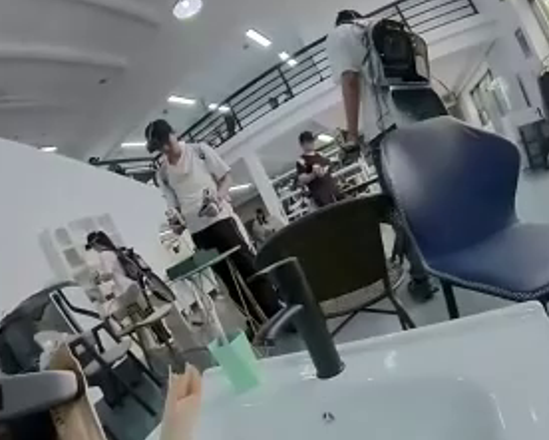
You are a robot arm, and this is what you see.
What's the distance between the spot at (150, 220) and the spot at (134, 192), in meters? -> about 0.5 m
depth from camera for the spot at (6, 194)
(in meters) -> about 2.9 m
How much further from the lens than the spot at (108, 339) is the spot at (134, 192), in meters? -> about 2.9 m
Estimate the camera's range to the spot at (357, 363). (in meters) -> about 0.4 m
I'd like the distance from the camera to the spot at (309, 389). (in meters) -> about 0.4 m
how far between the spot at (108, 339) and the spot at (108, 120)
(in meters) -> about 5.7 m
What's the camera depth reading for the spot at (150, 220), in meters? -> about 4.8 m
